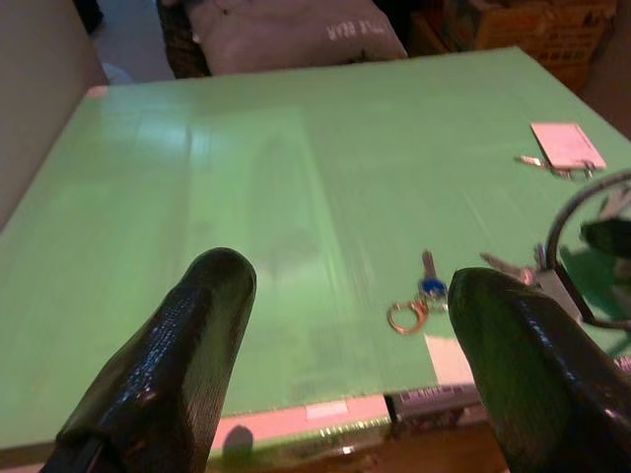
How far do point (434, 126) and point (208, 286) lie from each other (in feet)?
1.405

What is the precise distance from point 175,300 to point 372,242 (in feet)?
0.906

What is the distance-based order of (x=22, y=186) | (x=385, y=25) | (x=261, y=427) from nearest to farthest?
(x=261, y=427), (x=22, y=186), (x=385, y=25)

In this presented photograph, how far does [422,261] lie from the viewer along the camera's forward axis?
1.072ft

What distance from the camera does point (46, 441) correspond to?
0.794 feet

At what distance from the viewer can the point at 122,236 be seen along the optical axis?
1.164 ft

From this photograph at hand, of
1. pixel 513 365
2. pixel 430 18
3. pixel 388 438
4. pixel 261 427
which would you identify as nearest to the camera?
pixel 513 365

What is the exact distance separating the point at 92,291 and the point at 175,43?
0.672m

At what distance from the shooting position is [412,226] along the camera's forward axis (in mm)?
354

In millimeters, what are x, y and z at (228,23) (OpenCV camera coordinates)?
(-172, -405, 756)

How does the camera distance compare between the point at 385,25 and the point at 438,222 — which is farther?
the point at 385,25

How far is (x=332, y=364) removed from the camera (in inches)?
10.68

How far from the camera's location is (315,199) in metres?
0.381

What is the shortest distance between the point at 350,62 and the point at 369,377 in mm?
697

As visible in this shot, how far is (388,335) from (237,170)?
0.755 ft

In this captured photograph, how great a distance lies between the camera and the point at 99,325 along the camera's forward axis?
295 millimetres

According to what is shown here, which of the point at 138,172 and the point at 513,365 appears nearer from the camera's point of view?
the point at 513,365

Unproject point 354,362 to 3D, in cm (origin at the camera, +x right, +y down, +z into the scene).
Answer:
(2.3, 8.2, 27.2)

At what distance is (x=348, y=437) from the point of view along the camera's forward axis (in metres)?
0.256

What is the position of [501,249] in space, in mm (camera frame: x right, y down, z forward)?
(148, 9, 332)

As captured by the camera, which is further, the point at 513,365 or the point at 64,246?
the point at 64,246

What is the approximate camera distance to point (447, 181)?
15.45 inches

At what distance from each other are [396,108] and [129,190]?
312mm
